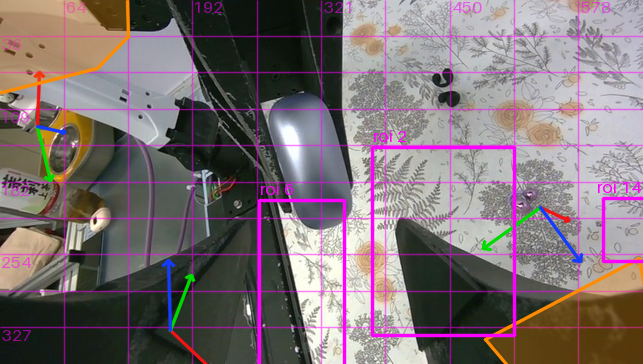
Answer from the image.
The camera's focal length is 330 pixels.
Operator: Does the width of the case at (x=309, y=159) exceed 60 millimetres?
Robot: nope
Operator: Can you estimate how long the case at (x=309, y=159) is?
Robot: approx. 59 millimetres
